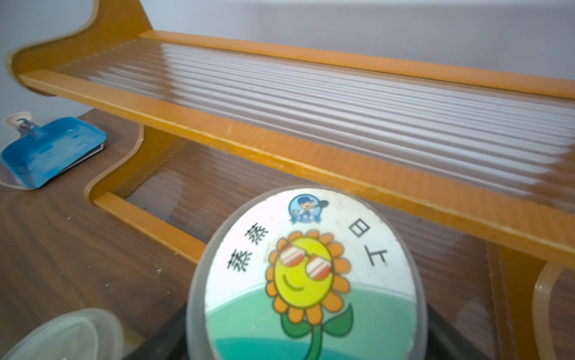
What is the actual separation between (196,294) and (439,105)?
0.17 metres

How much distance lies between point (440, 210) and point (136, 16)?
0.37 m

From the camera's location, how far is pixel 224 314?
0.07 metres

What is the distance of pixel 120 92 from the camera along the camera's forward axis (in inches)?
5.95

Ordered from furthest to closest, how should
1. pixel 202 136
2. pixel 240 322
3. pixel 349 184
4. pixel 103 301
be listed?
1. pixel 103 301
2. pixel 202 136
3. pixel 349 184
4. pixel 240 322

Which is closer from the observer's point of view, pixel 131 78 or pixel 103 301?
pixel 131 78

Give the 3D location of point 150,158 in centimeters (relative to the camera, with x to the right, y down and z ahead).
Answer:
(-23.7, -3.4, 32.6)

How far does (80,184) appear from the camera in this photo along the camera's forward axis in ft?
1.07

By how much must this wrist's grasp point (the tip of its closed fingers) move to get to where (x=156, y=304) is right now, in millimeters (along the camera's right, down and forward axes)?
(-147, 69, 115)

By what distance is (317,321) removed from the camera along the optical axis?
0.07 m

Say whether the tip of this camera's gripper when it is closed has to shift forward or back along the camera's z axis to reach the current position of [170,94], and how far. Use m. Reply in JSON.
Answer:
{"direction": "forward", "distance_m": 0.056}

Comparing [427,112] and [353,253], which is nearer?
[353,253]

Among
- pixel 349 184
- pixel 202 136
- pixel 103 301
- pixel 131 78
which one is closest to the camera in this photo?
pixel 349 184

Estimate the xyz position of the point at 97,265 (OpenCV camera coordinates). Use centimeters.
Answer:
(-23.7, 9.3, 23.9)

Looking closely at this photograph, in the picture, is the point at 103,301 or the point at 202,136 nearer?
the point at 202,136

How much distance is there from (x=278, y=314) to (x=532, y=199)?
120 millimetres

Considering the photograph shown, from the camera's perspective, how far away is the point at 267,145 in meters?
0.11

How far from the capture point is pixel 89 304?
0.21 meters

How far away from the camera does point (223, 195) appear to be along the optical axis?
0.972 ft

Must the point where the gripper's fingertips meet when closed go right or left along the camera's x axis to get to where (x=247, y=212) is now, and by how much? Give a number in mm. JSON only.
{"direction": "left", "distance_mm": 23}

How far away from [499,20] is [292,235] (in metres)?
0.37

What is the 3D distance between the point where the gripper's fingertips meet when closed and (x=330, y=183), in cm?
5.2

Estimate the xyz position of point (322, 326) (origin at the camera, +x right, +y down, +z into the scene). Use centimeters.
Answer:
(0.9, 4.5, 6.7)

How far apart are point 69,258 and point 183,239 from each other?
0.15 m

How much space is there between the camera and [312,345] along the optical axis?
6.4 centimetres

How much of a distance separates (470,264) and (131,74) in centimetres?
38.5

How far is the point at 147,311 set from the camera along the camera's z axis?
0.21 metres
